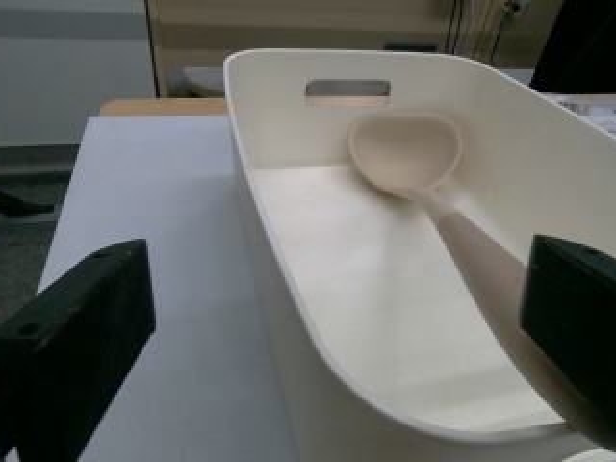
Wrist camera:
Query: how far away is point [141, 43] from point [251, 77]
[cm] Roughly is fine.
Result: 114
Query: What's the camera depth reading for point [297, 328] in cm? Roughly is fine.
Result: 12
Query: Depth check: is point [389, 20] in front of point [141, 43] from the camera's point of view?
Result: Nope
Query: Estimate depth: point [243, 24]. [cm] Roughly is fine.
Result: 131
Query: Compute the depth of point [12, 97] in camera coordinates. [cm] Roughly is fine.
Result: 121
